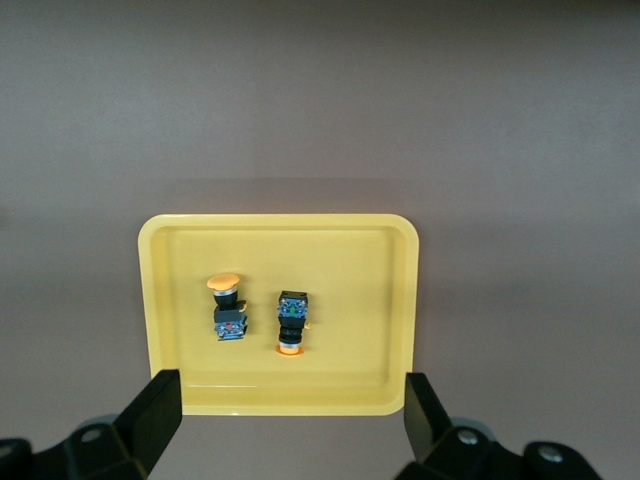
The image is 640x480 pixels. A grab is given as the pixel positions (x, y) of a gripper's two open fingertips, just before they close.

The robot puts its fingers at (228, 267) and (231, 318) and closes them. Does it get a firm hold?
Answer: No

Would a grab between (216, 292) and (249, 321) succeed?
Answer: No

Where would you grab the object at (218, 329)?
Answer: [[209, 305], [255, 301]]

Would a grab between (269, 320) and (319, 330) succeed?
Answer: Yes

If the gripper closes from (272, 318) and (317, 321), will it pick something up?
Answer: Yes

